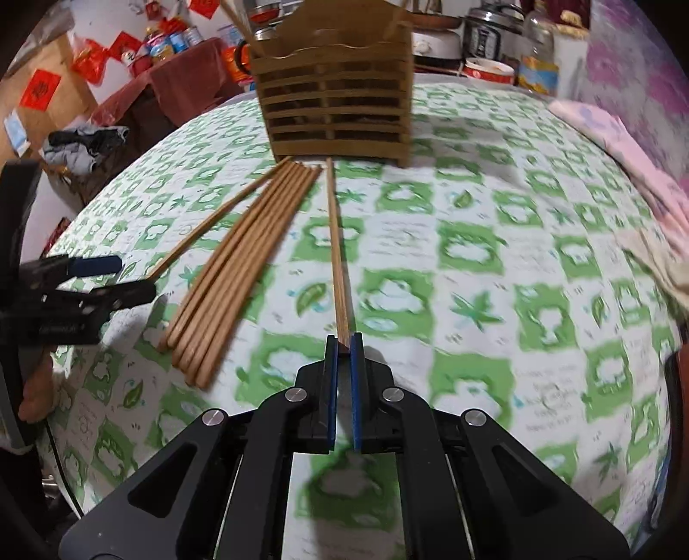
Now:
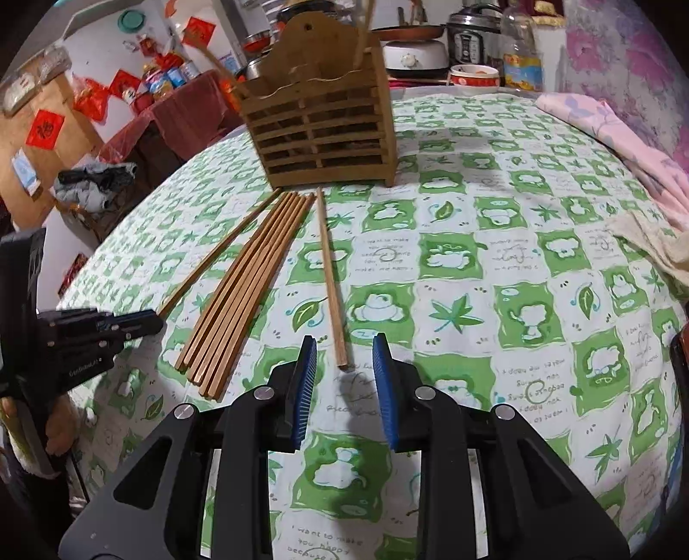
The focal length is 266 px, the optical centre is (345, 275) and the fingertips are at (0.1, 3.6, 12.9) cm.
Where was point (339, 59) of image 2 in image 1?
[365, 31]
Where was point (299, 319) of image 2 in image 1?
[304, 302]
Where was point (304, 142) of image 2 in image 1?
[317, 110]
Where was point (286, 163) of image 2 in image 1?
[293, 131]
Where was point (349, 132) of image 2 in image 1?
[367, 105]
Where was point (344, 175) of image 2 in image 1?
[356, 149]
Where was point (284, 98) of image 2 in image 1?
[301, 61]
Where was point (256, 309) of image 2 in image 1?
[253, 288]
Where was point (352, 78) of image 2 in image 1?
[380, 49]
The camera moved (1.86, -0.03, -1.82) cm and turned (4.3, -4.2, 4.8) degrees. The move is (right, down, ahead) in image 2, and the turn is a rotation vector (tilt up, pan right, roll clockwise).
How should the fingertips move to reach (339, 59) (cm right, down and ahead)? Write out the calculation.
In image 1: (365, 31)
Lens distortion: large, but it has little effect on this depth
Without the rotation = (365, 31) rotated by (-4.3, 4.2, -4.8) degrees = (364, 63)
Disparity in x = 364 - 339 = 25 px
Pixels from centre = 364 - 345 = 19 px
Depth = (focal length * move right - pixels from centre * move ahead) / disparity = (266 * 1.86 - 19 * (-1.82)) / 25 = (494.76 - (-34.58)) / 25 = 529.34 / 25 = 21.2 cm
Right of the camera ~ -0.6 cm
Down from the camera ~ -22.9 cm
From the fingertips = (right, down, depth) - fingertips = (-0.6, -22.9, 21.2) - (0.1, 3.6, 12.9) = (-0.7, -26.5, 8.3) cm
Between the fingers? no
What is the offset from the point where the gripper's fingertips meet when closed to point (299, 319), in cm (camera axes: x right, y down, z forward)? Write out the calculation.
In image 1: (304, 302)
Lens distortion: small
Without the rotation = (304, 302) rotated by (-4.3, 4.2, -4.8) degrees = (327, 325)
Disparity in x = 327 - 299 = 28 px
Pixels from centre = 327 - 345 = -18 px
Depth = (focal length * move right - pixels from centre * move ahead) / disparity = (266 * 1.86 - (-18) * (-1.82)) / 28 = (494.76 - 32.76) / 28 = 462 / 28 = 16.5 cm
Right of the camera = (x - centre x) * depth / focal length = (299 - 345) * 16.5 / 266 = -2.9 cm
Down from the camera = (y - centre y) * depth / focal length = (319 - 275) * 16.5 / 266 = 2.7 cm
From the fingertips = (right, down, depth) - fingertips = (-2.9, 2.7, 16.5) - (0.1, 3.6, 12.9) = (-3.0, -0.9, 3.6) cm
Between the fingers? no
